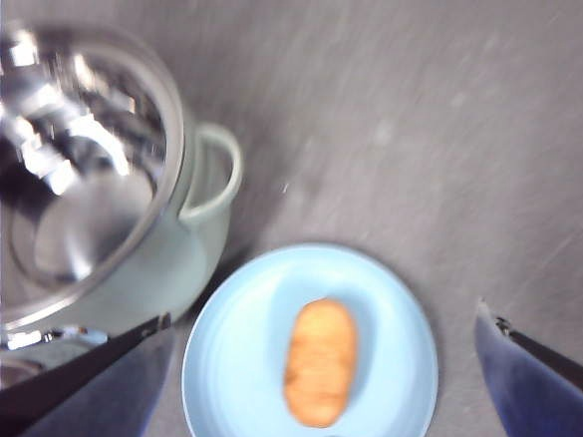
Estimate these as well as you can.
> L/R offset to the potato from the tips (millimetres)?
left: 3 mm
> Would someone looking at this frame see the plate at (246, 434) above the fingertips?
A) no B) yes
A
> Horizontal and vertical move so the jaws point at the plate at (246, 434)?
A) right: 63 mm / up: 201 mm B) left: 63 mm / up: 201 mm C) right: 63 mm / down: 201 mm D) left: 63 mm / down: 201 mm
D
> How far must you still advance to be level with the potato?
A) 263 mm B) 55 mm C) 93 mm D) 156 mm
D
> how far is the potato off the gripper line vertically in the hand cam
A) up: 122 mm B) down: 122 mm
B
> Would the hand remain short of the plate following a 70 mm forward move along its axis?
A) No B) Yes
B
